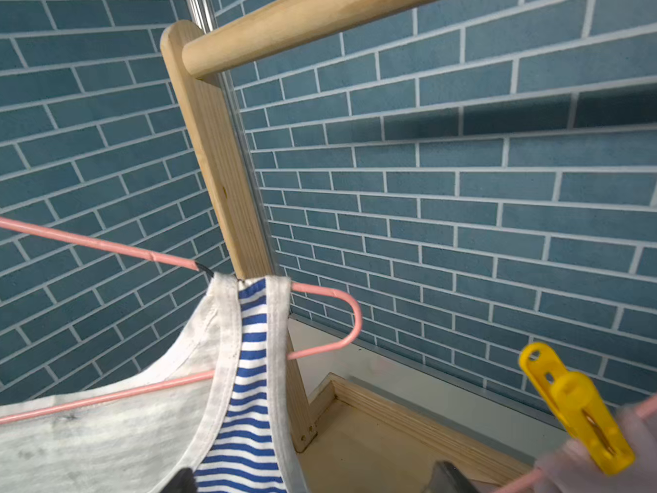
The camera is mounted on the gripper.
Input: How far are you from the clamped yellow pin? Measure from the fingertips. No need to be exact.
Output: About 91 millimetres from the clamped yellow pin.
